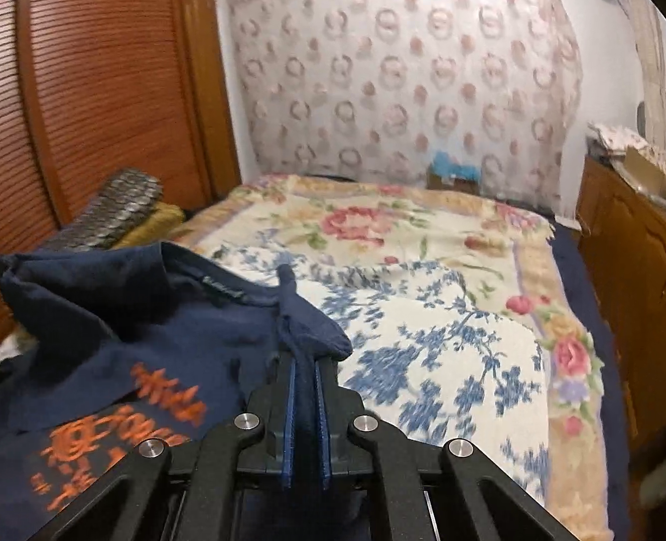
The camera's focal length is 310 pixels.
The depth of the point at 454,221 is 42.0 inches.
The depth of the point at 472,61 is 54.2 inches.
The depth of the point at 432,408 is 8.5 inches.
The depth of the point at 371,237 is 39.3 inches.
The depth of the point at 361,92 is 67.8 inches.
